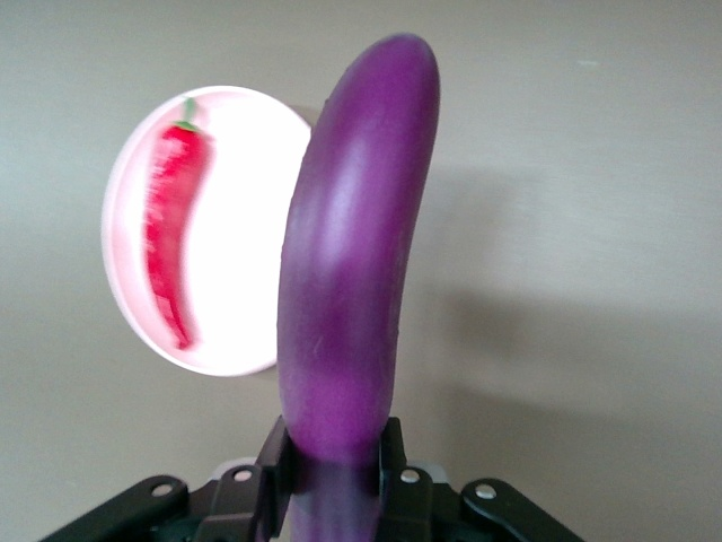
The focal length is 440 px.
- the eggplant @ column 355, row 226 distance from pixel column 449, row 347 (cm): 17.9
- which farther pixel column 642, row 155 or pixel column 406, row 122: pixel column 642, row 155
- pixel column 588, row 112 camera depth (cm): 23.9
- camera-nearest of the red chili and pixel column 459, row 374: pixel column 459, row 374
